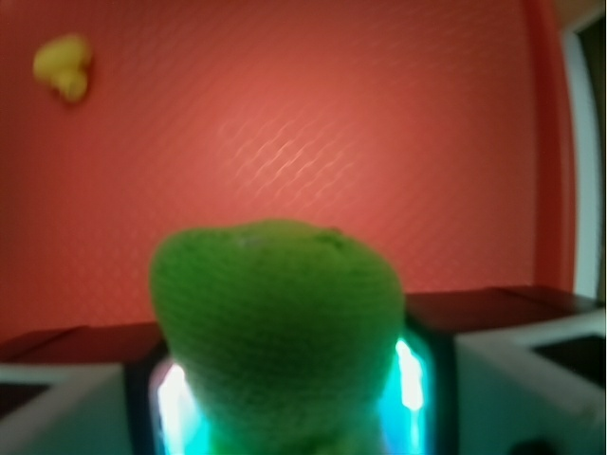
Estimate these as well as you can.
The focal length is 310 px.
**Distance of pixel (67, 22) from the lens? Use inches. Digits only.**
7.2

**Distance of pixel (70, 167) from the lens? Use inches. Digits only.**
7.3

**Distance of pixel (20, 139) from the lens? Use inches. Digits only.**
7.2

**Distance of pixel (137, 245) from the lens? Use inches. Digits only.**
7.3

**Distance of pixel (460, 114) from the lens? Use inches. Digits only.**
7.4

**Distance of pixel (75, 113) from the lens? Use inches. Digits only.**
7.3

